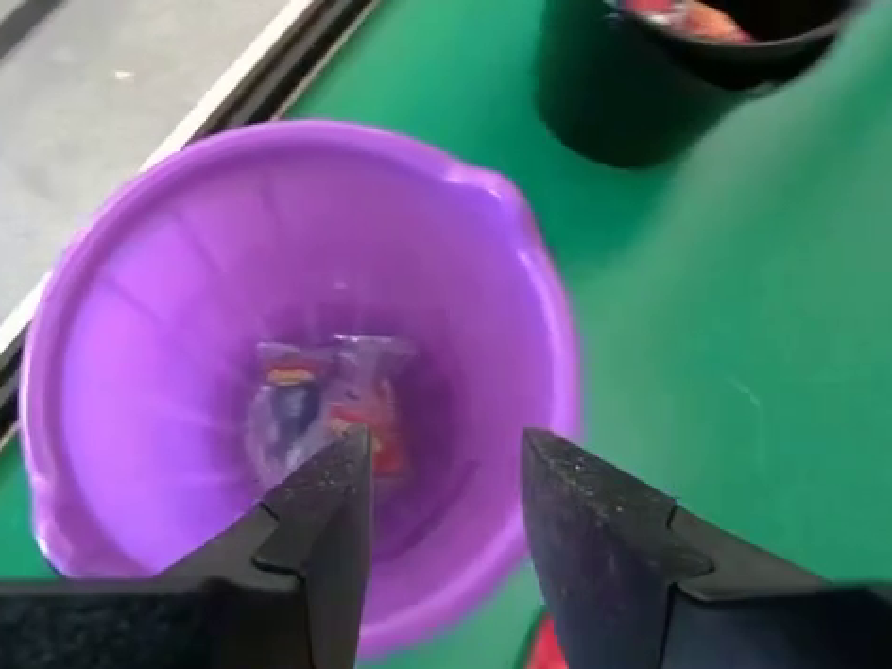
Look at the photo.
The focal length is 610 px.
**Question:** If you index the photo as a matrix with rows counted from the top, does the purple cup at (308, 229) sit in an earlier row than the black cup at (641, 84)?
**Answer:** no

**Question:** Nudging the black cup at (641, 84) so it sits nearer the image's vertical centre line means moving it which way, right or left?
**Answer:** left

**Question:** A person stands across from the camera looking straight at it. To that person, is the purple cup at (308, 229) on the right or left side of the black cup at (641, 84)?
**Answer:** right

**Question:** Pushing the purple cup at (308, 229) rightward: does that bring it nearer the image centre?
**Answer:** yes

